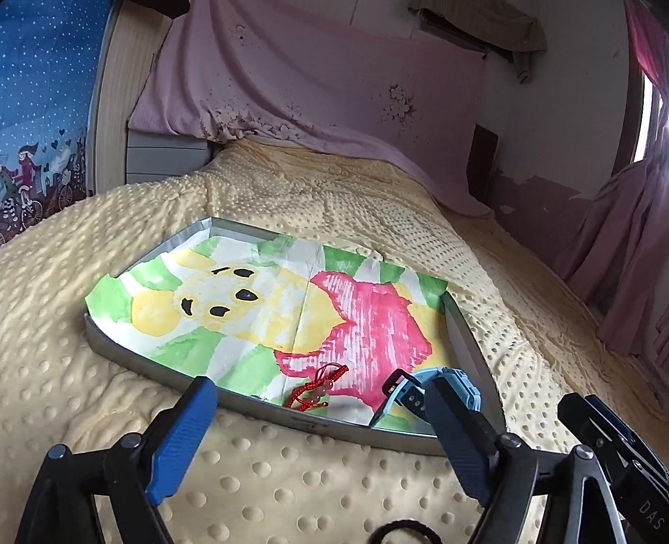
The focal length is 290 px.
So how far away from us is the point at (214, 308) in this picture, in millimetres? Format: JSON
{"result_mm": 265}

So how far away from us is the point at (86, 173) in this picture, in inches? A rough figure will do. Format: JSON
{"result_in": 32}

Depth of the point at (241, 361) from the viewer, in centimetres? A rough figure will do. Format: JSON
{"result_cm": 22}

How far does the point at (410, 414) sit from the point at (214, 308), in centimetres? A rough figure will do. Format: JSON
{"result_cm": 20}

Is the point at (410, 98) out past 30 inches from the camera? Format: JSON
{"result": true}

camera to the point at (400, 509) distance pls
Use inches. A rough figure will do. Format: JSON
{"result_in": 6}

